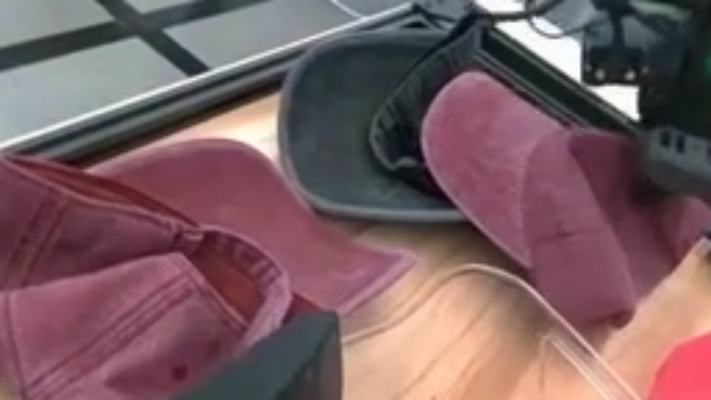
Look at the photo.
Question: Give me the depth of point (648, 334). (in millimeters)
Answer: 600 mm.

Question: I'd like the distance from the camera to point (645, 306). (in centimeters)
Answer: 62.0 cm.

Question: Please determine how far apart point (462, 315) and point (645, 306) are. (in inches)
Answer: 6.0 in.

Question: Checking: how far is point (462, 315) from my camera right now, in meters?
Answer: 0.560 m.

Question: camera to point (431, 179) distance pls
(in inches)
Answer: 24.2 in.

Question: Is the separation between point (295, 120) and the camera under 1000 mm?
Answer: Yes.

